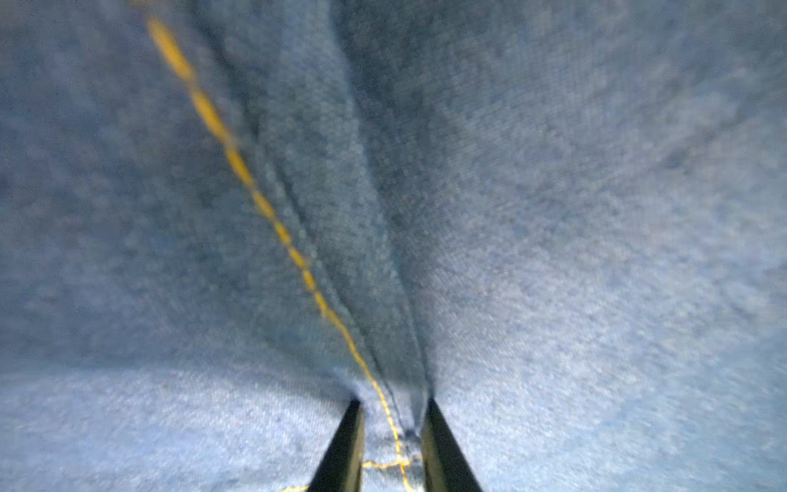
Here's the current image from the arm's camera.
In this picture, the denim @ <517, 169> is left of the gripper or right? right
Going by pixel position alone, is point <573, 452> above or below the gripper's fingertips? below
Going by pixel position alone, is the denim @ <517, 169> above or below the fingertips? above
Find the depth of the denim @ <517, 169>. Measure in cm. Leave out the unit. 5.5
